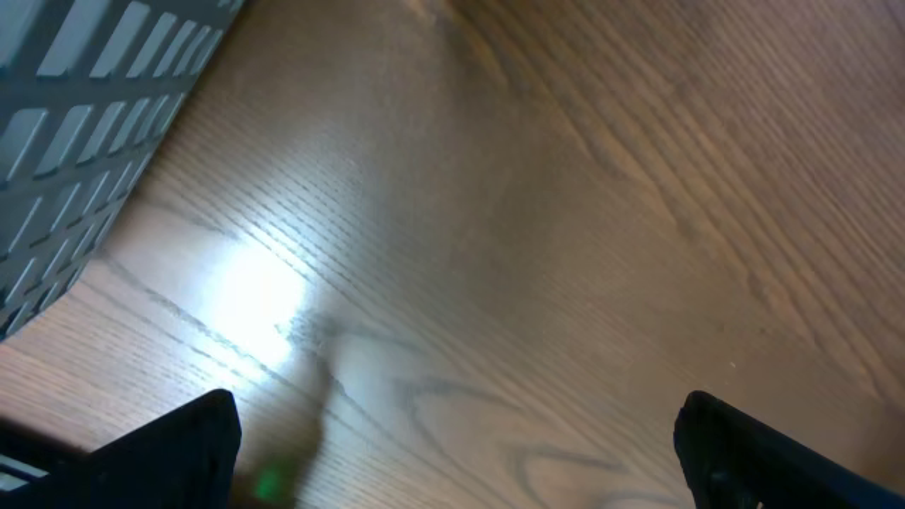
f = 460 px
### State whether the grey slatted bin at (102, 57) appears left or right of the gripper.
Left.

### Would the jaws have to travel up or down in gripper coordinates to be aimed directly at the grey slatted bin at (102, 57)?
Up.

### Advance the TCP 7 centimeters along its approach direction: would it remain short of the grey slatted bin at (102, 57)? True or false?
True.

